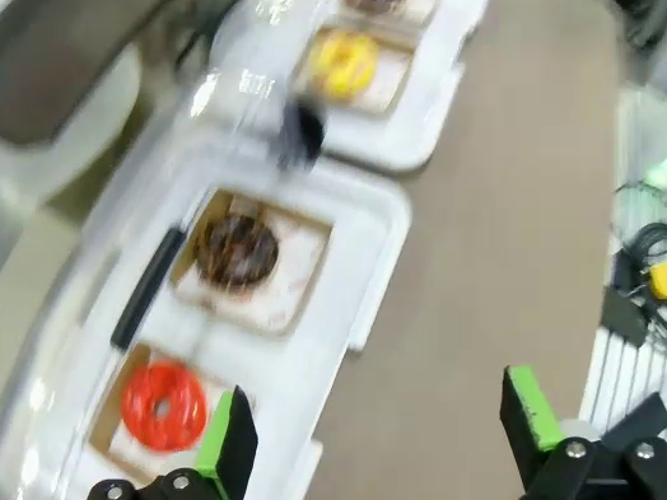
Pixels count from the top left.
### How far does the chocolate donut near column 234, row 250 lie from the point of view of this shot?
About 47.6 cm.

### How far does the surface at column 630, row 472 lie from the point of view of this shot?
About 7.9 cm.

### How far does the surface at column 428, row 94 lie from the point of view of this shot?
About 58.8 cm.

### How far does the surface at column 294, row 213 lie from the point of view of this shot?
About 50.2 cm.

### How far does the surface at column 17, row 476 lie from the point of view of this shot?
About 26.7 cm.

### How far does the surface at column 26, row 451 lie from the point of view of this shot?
About 27.6 cm.

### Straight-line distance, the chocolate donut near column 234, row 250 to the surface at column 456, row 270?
About 24.1 cm.

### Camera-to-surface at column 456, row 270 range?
About 50.0 cm.

